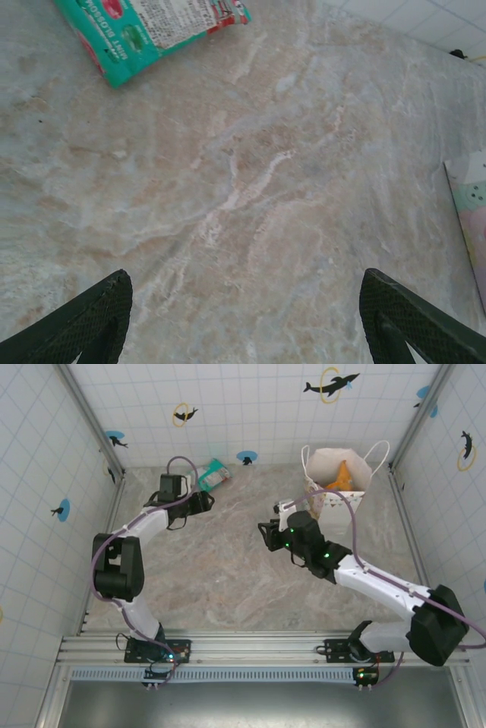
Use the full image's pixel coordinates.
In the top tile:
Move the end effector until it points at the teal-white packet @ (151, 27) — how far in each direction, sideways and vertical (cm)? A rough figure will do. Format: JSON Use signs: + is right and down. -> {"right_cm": -7, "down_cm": -8}
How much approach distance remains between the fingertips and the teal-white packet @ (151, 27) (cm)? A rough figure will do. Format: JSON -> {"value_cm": 17}
